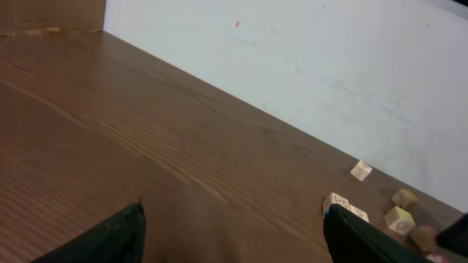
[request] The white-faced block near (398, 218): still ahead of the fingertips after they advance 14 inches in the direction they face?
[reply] No
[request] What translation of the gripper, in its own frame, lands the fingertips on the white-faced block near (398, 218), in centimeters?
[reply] 28.5 centimeters to the right, 24.4 centimeters down, 23.1 centimeters forward
